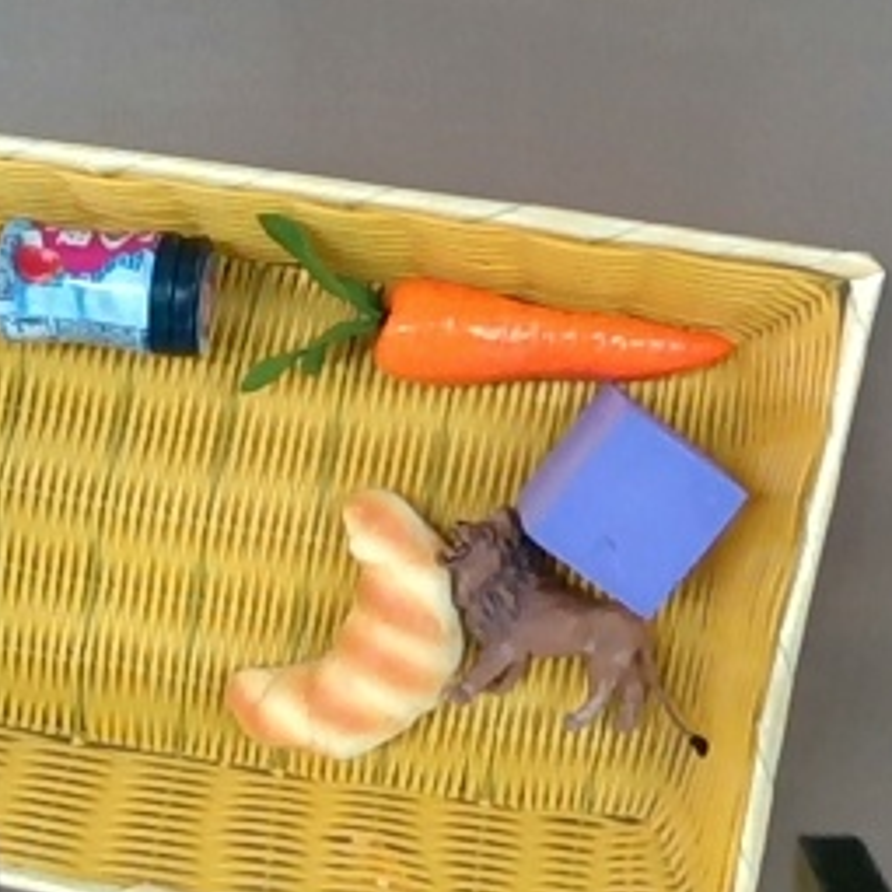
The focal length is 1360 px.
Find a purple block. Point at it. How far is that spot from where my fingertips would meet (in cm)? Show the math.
Where the fingertips would meet: at (409, 865), depth ≈ 16.4 cm
Purple block: at (624, 505), depth ≈ 50.5 cm
Forward = object depth - fingertip depth = 50.5 - 16.4 = 34.1 cm
Right of the fingertips ≈ 5.8 cm
Down from the fingertips ≈ -1.0 cm
Straight-line distance = √(forward² + right² + down²) = √(34.1² + 5.8² + (-1.0)²) = 34.6 cm
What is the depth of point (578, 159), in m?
0.555
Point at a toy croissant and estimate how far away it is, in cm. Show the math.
Position in the image: (344, 701)
Edge pixels: (298, 748), (436, 533)
Span in the image = √((436 - 298)² + (748 - 533)²) = 255 px
Actual span ≈ 10.7 cm
Distance = focal length · actual span / span in the image = 1360 · 10.7 / 255 = 57.1 cm
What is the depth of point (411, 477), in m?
0.569
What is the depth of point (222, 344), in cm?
56.2
